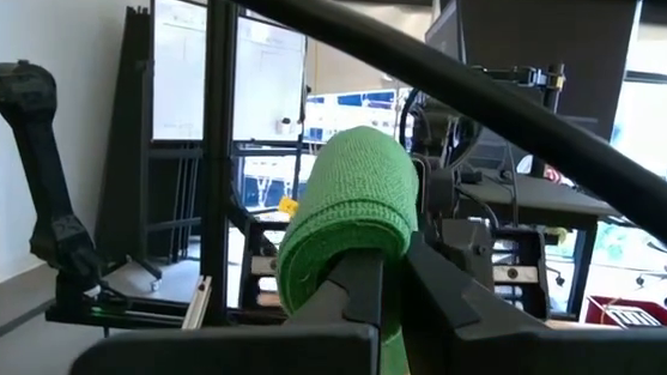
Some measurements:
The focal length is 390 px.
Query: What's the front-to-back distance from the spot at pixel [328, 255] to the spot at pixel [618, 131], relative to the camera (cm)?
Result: approx. 310 cm
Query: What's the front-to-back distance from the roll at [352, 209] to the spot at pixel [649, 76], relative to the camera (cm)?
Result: approx. 298 cm
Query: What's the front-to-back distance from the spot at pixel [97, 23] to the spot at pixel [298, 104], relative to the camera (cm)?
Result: approx. 62 cm
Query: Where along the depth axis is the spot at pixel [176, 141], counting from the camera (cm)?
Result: approx. 269 cm
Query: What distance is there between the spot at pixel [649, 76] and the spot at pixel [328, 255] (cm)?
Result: approx. 411 cm
